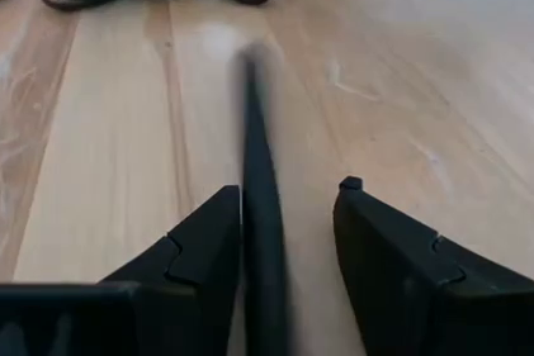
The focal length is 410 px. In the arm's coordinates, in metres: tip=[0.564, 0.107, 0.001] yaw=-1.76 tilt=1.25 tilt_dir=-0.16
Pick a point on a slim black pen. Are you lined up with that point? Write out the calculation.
Slim black pen: at (254, 165)
Where the gripper would land, going straight down: (285, 208)
Gap right in the picture ≈ -0.008 m
Gap up in the picture ≈ 0.016 m
Picture right, in the arm's axes = (cos(yaw), sin(yaw)) = (cos(-1.76), sin(-1.76)) = (-0.188, -0.982)
Picture up, in the arm's axes = (-sin(yaw), cos(yaw)) = (0.982, -0.188)
Move = gap right × picture right + gap up × picture up = -0.008 × (-0.188, -0.982) + 0.016 × (0.982, -0.188) = (0.017, 0.005) m
Goal = tip + move = (0.564, 0.107) + (0.017, 0.005) = (0.581, 0.112) m
Distance to move = √(0.017² + 0.005²) = 0.018 m
Lined up (within 0.02 m)? 0.018 < 0.02, so yes
